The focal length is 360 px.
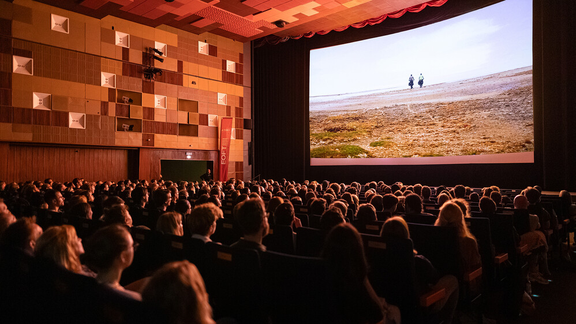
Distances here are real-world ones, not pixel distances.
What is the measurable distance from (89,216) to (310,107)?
46.4ft

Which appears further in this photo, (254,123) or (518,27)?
(254,123)

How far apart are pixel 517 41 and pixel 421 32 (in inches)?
137

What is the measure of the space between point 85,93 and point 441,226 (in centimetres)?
1394

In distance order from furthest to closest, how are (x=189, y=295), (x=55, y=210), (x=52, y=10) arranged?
(x=52, y=10)
(x=55, y=210)
(x=189, y=295)

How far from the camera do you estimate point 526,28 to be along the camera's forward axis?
11.4m

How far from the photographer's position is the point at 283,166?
18125 millimetres

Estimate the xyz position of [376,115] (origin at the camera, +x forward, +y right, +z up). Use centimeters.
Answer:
(1527, 375, 197)

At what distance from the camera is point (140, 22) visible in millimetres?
14609

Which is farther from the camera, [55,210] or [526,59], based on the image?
[526,59]

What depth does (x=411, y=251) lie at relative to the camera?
2.16 m

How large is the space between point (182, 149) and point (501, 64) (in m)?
12.7

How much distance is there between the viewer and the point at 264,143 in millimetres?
18797

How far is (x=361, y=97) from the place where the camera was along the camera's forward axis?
15.6 metres

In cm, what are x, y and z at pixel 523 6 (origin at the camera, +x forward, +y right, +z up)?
(1155, 760, 502)

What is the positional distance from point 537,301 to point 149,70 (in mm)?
14655

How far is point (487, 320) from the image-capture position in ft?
10.2

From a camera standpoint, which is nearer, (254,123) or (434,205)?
(434,205)

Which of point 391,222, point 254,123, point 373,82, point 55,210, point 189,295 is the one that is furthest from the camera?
point 254,123

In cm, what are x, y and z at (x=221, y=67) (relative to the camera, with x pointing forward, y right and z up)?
(1730, -319, 457)

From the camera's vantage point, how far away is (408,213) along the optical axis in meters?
4.08

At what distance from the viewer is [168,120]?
15406mm

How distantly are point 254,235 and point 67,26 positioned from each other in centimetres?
1403
